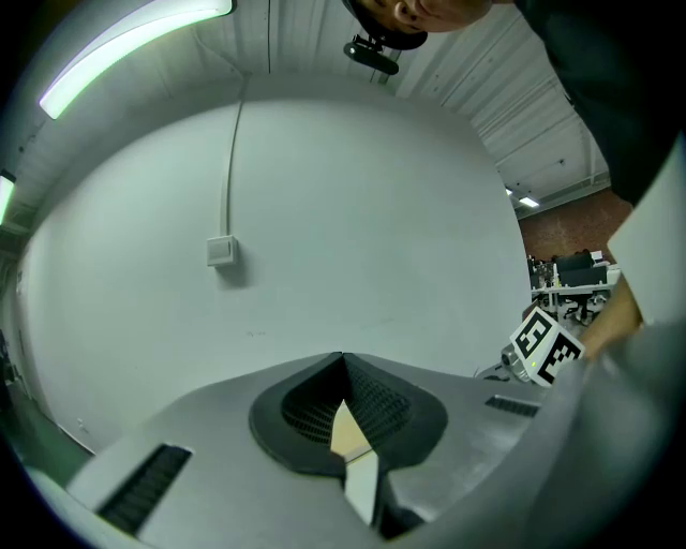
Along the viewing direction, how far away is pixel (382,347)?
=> 21.0 inches.
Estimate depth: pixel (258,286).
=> 18.2 inches.
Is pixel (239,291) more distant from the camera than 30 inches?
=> No.
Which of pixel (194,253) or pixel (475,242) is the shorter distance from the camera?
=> Pixel (194,253).
